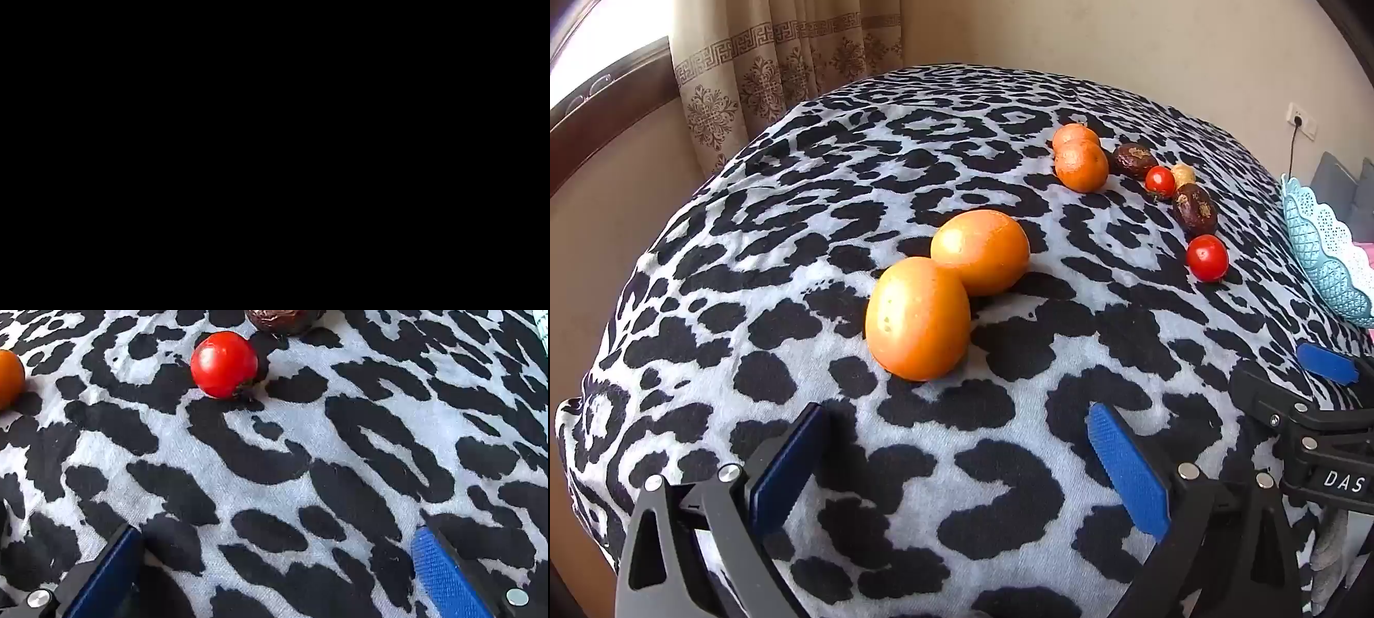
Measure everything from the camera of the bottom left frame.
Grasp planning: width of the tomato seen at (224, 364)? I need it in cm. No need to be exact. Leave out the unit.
3
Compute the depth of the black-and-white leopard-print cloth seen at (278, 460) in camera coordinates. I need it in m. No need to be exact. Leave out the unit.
0.13
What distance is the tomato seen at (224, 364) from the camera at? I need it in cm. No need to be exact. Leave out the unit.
13
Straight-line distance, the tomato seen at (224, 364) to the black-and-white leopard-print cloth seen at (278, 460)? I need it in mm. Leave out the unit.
45
